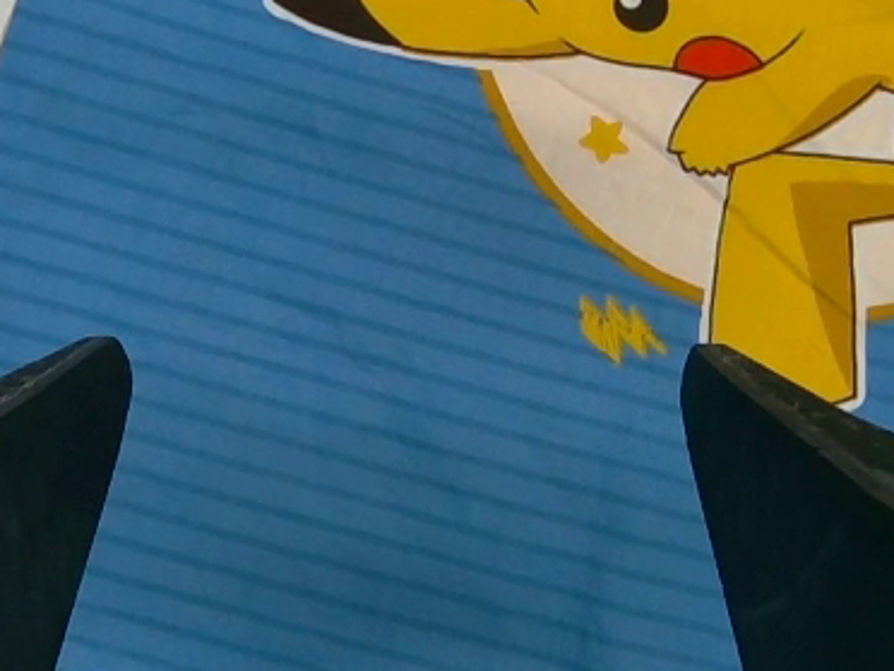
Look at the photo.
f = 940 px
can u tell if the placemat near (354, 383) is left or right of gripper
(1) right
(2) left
2
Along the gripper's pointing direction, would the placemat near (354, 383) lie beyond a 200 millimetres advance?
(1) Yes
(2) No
2
